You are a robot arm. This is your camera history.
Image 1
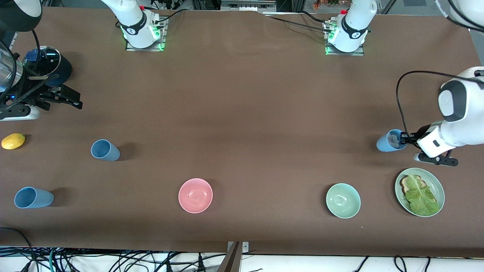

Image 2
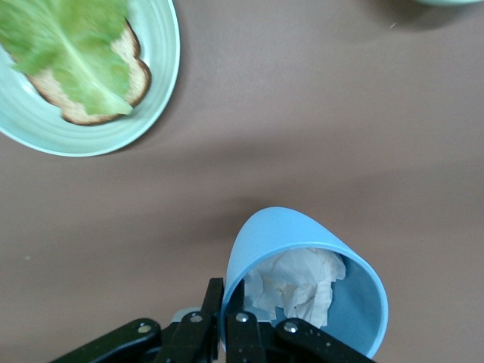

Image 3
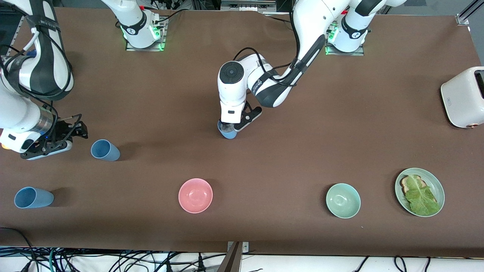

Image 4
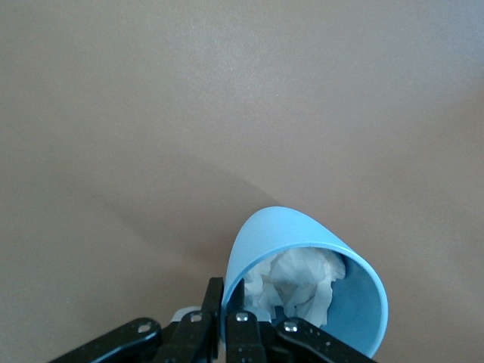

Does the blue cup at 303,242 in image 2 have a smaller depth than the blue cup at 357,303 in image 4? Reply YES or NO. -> YES
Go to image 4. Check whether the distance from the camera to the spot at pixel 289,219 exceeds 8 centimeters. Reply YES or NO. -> YES
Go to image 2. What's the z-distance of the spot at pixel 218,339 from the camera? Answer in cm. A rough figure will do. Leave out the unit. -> 13
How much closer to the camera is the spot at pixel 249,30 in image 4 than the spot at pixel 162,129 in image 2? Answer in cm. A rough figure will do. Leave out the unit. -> 7
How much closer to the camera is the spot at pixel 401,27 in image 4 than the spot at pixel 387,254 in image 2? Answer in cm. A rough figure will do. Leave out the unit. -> 11
